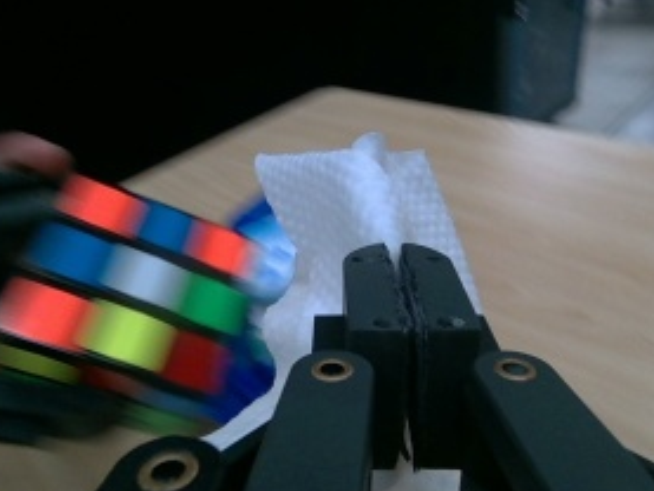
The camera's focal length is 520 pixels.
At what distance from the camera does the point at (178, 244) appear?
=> 16 cm.
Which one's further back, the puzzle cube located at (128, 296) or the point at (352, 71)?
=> The point at (352, 71).
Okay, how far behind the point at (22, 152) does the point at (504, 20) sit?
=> 118 cm.
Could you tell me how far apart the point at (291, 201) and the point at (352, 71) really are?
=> 154 cm.
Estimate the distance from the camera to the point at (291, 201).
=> 15 cm.
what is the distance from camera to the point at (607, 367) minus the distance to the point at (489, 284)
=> -7 cm.
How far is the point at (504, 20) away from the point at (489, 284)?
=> 127 cm.
